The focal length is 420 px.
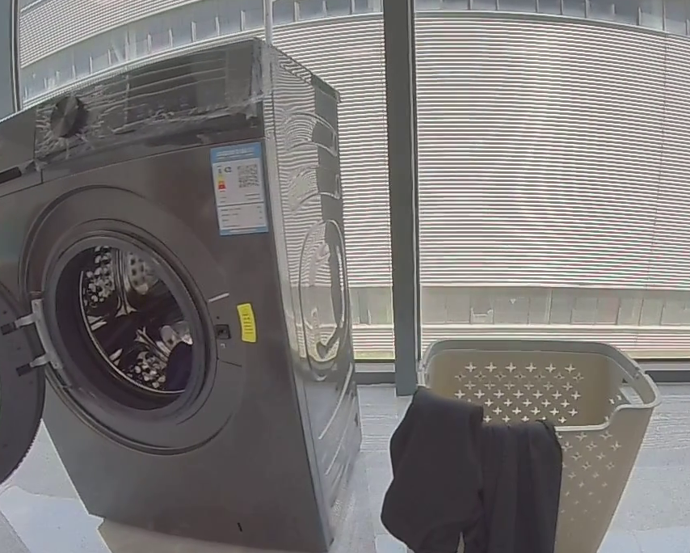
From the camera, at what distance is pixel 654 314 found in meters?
1.20

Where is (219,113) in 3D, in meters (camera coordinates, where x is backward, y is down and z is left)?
(-0.501, -0.198, 0.152)

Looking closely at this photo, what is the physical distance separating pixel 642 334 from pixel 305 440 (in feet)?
4.11

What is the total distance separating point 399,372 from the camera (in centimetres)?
123.5

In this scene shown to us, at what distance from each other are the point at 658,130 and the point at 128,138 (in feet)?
4.49

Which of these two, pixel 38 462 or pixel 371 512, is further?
pixel 38 462

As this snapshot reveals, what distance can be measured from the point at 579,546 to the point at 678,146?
120.9 centimetres

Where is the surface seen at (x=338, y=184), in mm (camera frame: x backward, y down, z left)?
(-869, -188, 14)

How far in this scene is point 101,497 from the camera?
0.77 metres

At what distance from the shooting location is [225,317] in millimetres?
587

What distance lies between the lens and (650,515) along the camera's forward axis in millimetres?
637

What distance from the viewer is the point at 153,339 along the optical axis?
2.586 feet

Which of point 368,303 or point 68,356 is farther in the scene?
point 368,303

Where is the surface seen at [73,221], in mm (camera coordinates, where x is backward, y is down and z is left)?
(-607, -98, 417)

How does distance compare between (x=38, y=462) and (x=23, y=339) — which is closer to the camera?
(x=23, y=339)

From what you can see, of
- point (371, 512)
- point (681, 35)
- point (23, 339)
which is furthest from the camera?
point (681, 35)

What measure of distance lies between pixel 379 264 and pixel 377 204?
0.18 m

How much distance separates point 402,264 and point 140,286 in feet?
2.17

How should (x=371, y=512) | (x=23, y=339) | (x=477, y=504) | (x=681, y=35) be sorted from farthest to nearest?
(x=681, y=35) → (x=371, y=512) → (x=23, y=339) → (x=477, y=504)

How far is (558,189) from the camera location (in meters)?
1.19

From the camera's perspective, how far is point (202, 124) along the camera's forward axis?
0.52 m

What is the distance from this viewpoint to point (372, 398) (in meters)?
1.25

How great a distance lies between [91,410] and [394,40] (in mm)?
1089
